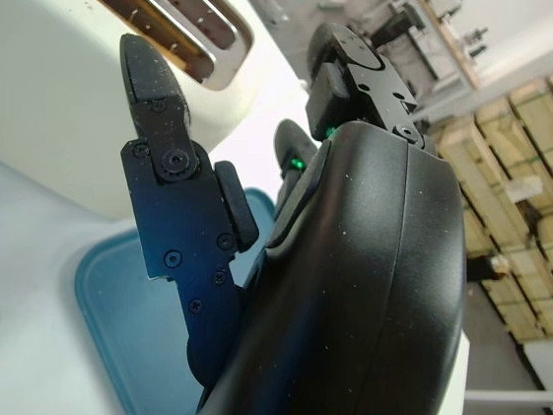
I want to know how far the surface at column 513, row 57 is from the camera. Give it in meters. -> 2.43 meters
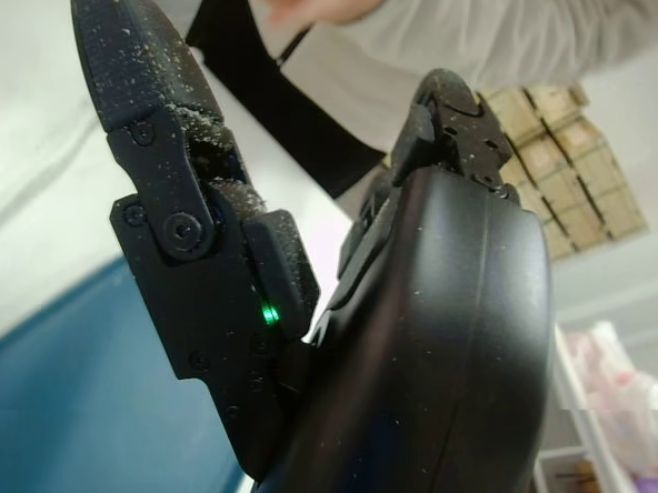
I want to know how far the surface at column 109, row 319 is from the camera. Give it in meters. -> 0.25 meters
